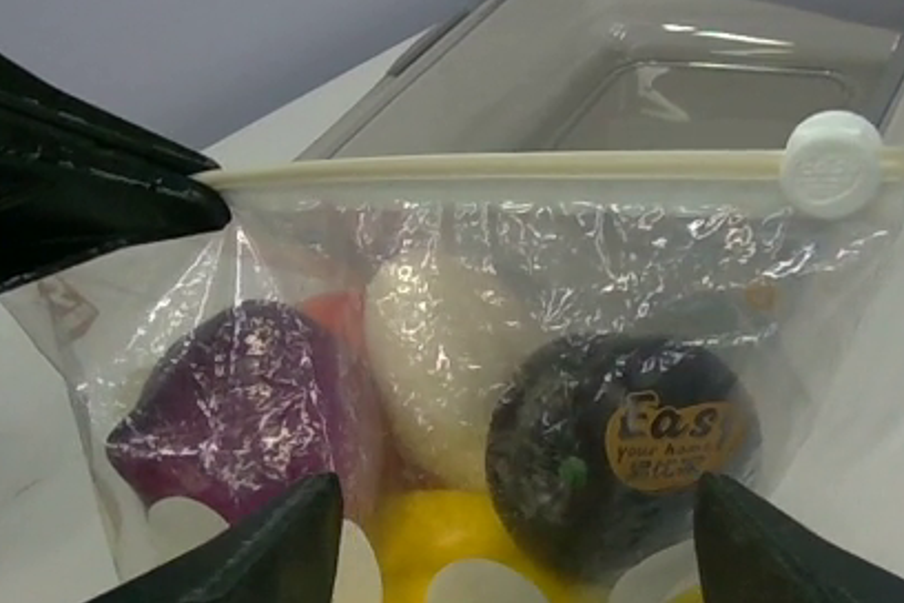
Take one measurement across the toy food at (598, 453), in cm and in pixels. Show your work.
True size ≈ 5.7 cm
Endpoints: (514, 535), (705, 350)
Size in pixels = √((705 − 514)² + (535 − 350)²) = 266 px
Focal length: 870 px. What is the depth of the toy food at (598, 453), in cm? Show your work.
Distance from the camera = focal length × true size ÷ size in pixels = 870 × 5.7 ÷ 266 = 18.6 cm
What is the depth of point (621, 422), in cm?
17.6
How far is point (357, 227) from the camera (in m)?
0.200
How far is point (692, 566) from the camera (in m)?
0.194
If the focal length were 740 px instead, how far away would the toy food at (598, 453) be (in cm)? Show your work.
Distance from the camera = focal length × true size ÷ size in pixels = 740 × 5.7 ÷ 266 = 15.9 cm
